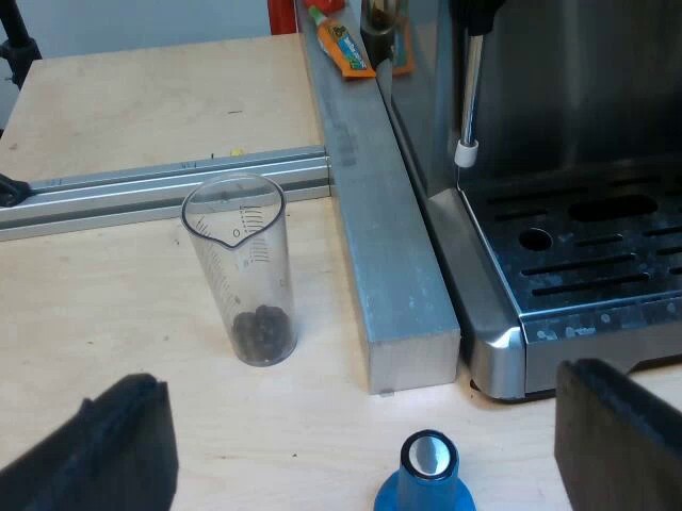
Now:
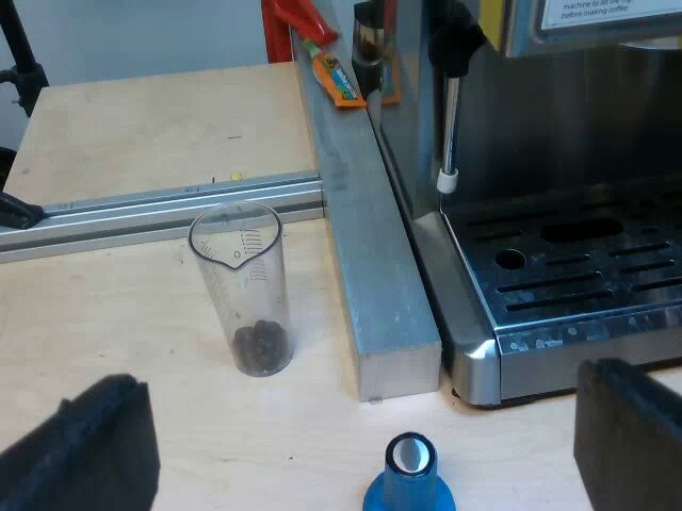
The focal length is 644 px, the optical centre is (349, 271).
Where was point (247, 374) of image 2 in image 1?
[247, 363]
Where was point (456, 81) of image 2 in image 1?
[479, 40]
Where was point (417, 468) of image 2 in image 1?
[435, 471]
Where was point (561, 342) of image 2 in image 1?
[593, 330]
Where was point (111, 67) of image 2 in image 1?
[108, 45]
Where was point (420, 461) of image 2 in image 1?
[439, 463]
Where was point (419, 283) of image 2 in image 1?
[435, 266]
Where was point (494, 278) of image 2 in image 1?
[518, 260]
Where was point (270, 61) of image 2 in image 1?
[273, 32]
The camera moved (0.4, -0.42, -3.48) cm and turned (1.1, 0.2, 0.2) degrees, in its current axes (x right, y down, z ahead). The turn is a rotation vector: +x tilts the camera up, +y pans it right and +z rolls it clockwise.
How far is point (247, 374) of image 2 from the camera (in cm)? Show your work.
Same point in image 1: (247, 363)
Lens distortion: small
Without the rotation = (247, 363) rotated by (-1.1, -0.2, -0.2) degrees = (245, 376)
Disparity in x = 245 − 247 = -2 px, too small to triangulate
Depth by eye ≈ 43.2 cm
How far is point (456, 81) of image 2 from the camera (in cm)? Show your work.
Same point in image 1: (479, 40)
Lens distortion: small
Without the rotation = (479, 40) rotated by (-1.1, -0.2, -0.2) degrees = (475, 54)
Disparity in y = 54 − 81 = -27 px
Pixels from centre = 54 − 271 = -217 px
Depth = (focal length × move down − pixels from centre × move ahead) / disparity = (644 × (-0.42) − (-217) × (-3.48)) / (-27) = (-270.48 − 755.16) / (-27) = -1025.64 / (-27) = 38.0 cm
